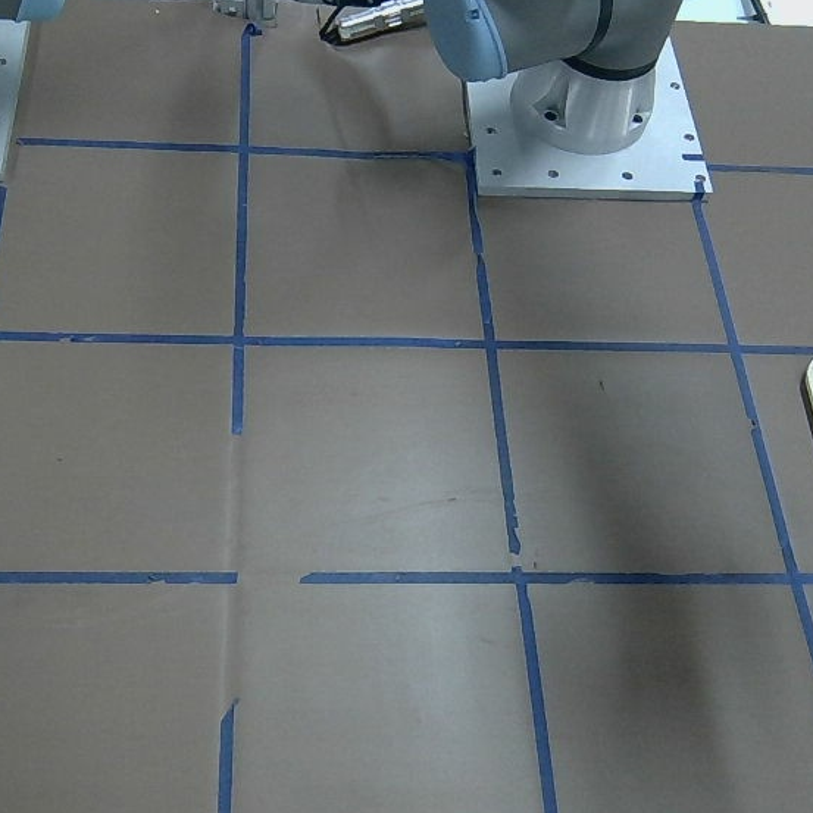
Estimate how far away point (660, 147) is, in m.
1.10
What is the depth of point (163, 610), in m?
0.84
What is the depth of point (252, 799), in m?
0.77
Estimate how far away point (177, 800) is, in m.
0.77
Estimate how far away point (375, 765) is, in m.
0.78
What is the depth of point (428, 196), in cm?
107.2
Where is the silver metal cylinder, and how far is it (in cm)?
(396, 13), 117.5 cm
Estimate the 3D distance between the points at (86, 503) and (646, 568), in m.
0.48
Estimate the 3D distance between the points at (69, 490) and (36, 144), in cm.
41.1
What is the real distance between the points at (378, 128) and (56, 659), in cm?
64.8
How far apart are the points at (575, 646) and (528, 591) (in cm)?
5.8
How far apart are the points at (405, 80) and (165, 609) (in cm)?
66.3
